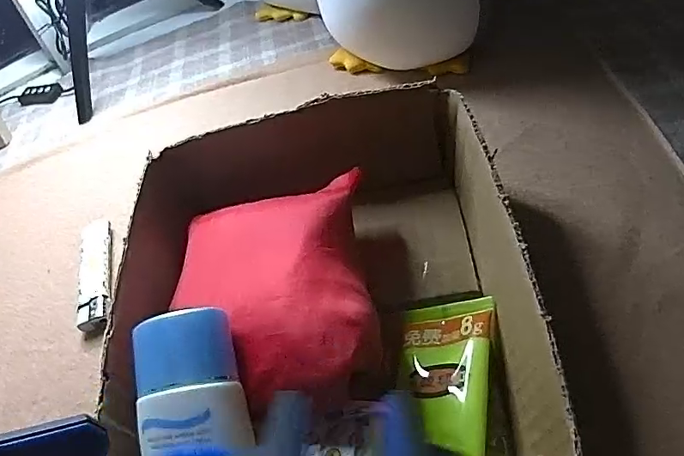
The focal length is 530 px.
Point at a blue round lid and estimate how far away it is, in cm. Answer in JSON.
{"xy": [181, 347], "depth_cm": 18.9}
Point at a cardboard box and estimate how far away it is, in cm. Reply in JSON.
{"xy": [434, 222], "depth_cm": 28.1}
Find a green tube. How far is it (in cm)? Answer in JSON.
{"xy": [444, 366], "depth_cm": 21.8}
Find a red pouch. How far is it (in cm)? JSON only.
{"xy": [277, 261], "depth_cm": 22.1}
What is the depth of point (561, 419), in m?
0.159
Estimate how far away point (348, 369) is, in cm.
19.8
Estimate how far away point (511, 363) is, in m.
0.210
